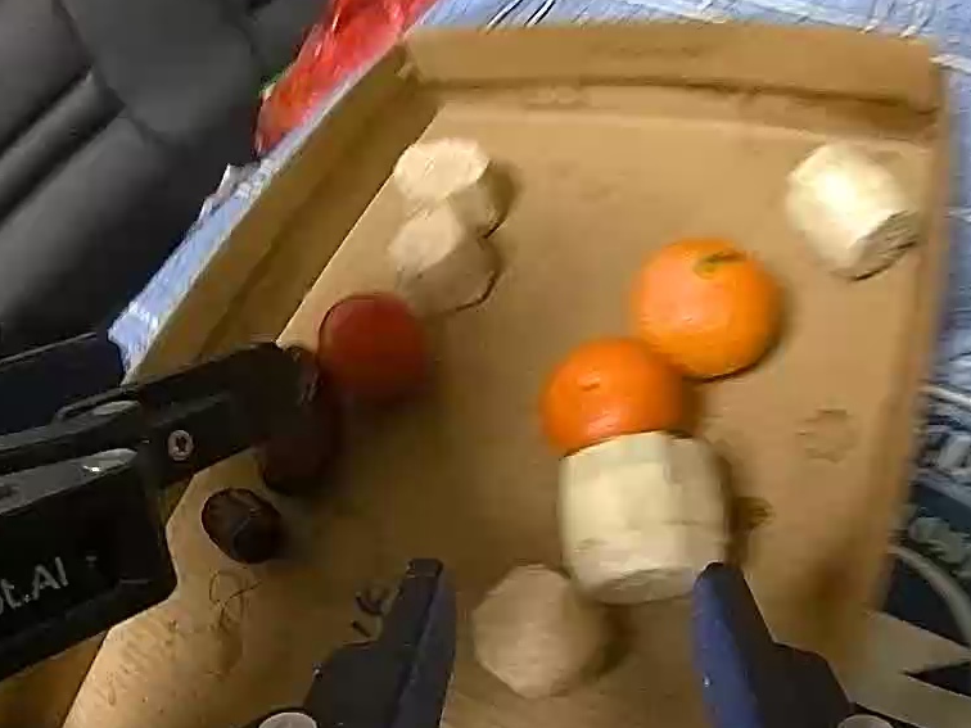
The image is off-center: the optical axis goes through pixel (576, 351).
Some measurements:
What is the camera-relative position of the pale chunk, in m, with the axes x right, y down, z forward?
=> (-0.005, 0.053, 0.156)
